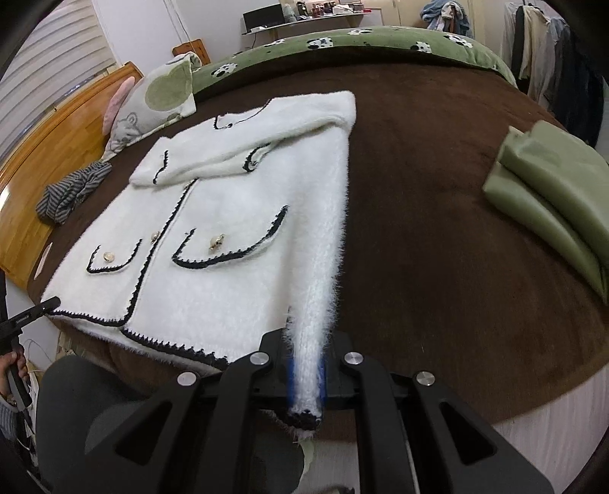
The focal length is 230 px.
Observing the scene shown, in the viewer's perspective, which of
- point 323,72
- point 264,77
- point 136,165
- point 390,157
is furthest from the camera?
point 264,77

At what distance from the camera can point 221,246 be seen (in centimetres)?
21.0

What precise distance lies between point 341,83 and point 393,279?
24.25 inches

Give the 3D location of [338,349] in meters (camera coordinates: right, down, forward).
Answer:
(0.014, 0.038, 0.087)

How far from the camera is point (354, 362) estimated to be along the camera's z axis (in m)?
0.077

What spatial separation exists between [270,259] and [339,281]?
0.062 meters

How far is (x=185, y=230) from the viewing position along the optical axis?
0.245m

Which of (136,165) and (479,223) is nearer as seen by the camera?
(479,223)

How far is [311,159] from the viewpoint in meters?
0.259

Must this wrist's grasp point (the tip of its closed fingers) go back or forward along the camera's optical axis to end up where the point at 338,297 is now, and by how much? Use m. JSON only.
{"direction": "forward", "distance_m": 0.062}

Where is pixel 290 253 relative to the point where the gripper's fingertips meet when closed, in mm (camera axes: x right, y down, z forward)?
(-11, -37, 51)

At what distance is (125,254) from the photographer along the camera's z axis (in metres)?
0.261

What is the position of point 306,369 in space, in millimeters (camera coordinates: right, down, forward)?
(1, 41, 77)

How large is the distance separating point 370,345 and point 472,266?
0.118 meters

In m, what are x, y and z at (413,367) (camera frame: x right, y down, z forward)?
(0.081, 0.084, 0.146)

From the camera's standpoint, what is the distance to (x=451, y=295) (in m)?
0.166

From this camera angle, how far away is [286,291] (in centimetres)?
16.3

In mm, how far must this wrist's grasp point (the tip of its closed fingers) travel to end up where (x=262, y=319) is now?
38

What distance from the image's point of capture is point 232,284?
0.590 feet

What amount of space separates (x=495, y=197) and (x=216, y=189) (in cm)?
33.8

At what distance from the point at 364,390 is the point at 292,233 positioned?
146 mm

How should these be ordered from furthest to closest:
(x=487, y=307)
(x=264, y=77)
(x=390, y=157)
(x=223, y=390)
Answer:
(x=264, y=77), (x=390, y=157), (x=487, y=307), (x=223, y=390)

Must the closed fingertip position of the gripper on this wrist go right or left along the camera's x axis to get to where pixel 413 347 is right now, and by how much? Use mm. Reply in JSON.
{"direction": "right", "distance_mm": 82}

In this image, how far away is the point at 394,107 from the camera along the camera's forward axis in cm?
38.9

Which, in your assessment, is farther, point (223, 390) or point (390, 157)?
point (390, 157)

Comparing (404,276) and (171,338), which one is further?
(404,276)

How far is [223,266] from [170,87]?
3.238 ft
